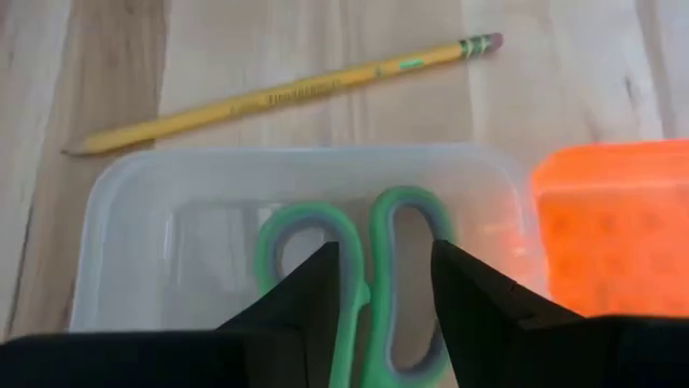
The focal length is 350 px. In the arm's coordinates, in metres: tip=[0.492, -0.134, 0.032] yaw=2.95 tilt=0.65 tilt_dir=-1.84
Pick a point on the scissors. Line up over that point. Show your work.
Scissors: at (361, 274)
Where the gripper would land: (378, 259)
Gap right in the image ~ -0.006 m
Gap up in the image ~ -0.005 m
Image right, in the arm's axes = (cos(yaw), sin(yaw)) = (cos(2.95), sin(2.95)) = (-0.982, 0.190)
Image up, in the arm's axes = (-sin(yaw), cos(yaw)) = (-0.190, -0.982)
Move = gap right * image right + gap up * image up = -0.006 * (-0.982, 0.190) + (-0.005) * (-0.190, -0.982) = (0.007, 0.004) m
New position = tip + move = (0.492, -0.134) + (0.007, 0.004) = (0.499, -0.130) m
Distance to move = sqrt(0.007**2 + 0.004**2) = 0.008 m
Lined up to begin with (within 0.02 m)? 0.008 < 0.02, so yes
